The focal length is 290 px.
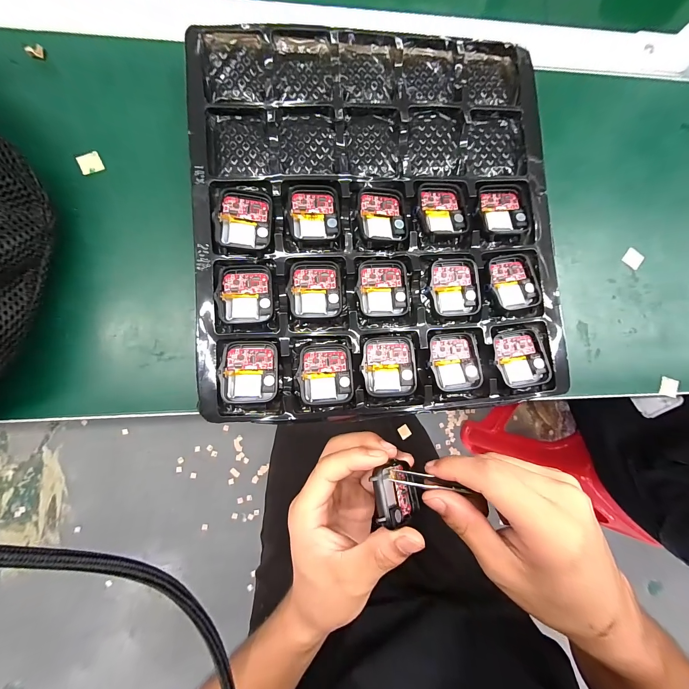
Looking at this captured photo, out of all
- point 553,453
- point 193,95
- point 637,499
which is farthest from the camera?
point 553,453

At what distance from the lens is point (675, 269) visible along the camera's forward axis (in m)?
0.263

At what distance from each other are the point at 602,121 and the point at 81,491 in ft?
4.164

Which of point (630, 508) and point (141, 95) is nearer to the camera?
point (141, 95)

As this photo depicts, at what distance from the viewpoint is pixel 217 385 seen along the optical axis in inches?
7.74

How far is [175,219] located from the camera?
235mm

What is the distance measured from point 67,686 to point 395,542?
48.44 inches

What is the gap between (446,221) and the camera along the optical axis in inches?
8.60

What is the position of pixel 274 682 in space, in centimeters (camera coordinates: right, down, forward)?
(-5.3, 25.8, 22.3)

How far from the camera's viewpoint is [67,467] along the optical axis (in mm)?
806

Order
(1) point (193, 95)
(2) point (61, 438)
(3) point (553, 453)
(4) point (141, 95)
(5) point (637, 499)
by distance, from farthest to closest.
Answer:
(2) point (61, 438)
(3) point (553, 453)
(5) point (637, 499)
(4) point (141, 95)
(1) point (193, 95)

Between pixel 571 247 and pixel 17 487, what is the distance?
1.296 metres

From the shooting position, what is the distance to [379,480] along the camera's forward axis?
0.593 feet

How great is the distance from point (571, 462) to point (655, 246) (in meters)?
0.576

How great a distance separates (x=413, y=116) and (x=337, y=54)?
0.076 metres

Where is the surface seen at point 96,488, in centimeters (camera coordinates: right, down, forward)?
(-69.8, 40.4, 81.9)

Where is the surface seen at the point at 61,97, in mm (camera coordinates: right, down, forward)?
(-218, -190, 224)

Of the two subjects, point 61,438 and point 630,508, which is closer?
point 630,508

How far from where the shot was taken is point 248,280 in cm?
20.9

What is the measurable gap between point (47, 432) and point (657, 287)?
4.153ft

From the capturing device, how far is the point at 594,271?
260mm

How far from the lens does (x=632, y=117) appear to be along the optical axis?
0.887 ft

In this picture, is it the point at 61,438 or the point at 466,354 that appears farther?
the point at 61,438
